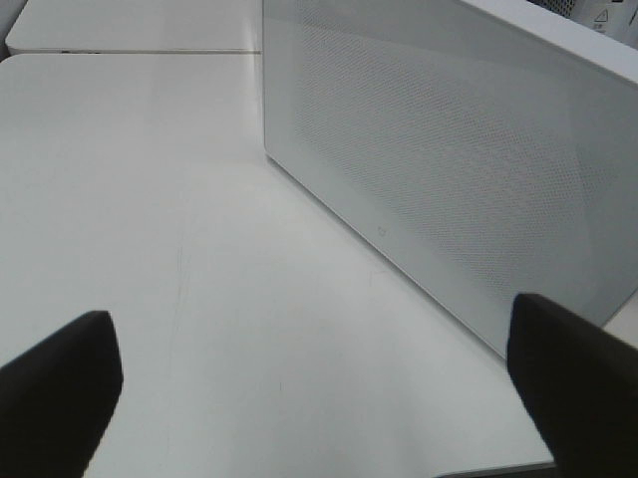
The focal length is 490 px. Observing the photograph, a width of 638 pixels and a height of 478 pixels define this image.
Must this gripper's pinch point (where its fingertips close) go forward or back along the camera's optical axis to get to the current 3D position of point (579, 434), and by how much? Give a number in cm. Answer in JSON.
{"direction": "back", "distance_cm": 2.6}

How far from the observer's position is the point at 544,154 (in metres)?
0.29

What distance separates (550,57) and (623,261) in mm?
122

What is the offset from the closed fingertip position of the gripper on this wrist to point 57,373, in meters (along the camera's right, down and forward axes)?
(-0.049, -0.002, -0.027)

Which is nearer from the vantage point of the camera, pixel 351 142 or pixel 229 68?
pixel 351 142

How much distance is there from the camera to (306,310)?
1.397ft

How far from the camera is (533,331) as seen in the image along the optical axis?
109 millimetres

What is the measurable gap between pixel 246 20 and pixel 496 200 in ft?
1.91

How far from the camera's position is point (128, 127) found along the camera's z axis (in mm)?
582

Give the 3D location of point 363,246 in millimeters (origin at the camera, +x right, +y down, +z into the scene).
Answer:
(45, 28, 478)

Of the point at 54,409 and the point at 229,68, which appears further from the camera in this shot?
the point at 229,68

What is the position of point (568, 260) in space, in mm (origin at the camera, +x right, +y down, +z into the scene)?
(156, 27, 308)

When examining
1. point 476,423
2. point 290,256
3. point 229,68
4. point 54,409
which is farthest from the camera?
point 229,68

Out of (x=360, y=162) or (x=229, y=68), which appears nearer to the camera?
(x=360, y=162)

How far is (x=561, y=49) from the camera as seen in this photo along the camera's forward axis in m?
0.25

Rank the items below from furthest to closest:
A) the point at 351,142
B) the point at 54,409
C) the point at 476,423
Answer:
the point at 351,142 → the point at 476,423 → the point at 54,409

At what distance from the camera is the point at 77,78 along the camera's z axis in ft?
2.12

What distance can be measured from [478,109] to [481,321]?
7.14 inches

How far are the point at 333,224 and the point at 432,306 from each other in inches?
4.95

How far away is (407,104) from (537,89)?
0.322ft

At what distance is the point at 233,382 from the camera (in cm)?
38.0

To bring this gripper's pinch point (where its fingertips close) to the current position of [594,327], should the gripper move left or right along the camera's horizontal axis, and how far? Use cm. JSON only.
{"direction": "right", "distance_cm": 5.6}

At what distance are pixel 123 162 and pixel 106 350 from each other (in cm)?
46.6

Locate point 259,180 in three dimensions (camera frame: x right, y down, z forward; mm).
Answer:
(-62, -40, 533)

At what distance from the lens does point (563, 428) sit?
0.10 m

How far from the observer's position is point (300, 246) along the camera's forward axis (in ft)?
1.55

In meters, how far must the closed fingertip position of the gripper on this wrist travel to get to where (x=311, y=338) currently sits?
0.30
